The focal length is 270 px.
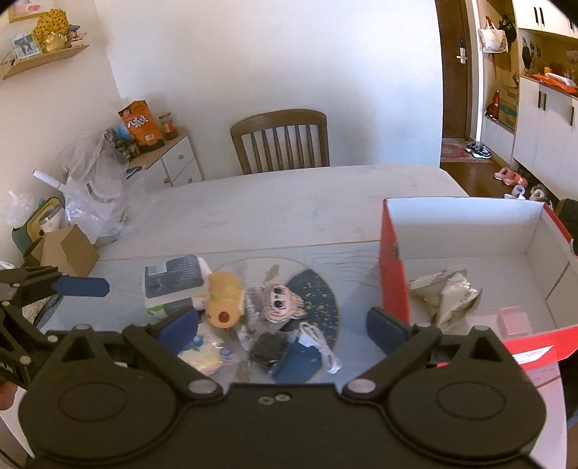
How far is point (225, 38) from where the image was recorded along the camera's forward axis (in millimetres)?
914

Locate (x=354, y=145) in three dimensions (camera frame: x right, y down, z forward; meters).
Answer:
(0.348, -0.493, 1.217)

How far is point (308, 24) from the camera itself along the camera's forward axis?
2.794ft

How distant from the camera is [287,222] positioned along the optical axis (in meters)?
0.508

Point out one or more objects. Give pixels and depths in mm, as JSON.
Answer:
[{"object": "wooden chair", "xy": [280, 140], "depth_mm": 1236}, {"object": "orange plush toy", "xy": [222, 299], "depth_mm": 313}, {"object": "dark blue booklet box", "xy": [175, 277], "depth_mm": 363}, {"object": "cardboard box", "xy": [63, 249], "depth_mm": 432}, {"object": "yellow-white pack", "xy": [202, 355], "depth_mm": 275}, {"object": "round mat", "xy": [318, 299], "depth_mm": 361}]

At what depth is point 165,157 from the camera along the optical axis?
3.458 ft

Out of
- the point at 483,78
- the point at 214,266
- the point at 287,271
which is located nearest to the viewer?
the point at 287,271

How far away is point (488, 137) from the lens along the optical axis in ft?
6.674

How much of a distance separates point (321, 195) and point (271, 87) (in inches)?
32.06

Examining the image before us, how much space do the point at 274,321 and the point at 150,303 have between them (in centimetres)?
18.8

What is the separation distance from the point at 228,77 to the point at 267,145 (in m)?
0.392

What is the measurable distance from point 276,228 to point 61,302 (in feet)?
1.707

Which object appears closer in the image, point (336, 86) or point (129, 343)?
point (129, 343)

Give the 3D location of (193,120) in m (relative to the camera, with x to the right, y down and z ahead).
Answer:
(-0.453, -0.639, 1.203)

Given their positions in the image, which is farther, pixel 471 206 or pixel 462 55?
pixel 462 55

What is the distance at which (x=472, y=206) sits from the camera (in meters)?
0.300

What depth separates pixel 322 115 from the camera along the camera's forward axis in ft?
3.534

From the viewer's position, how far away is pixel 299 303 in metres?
0.344
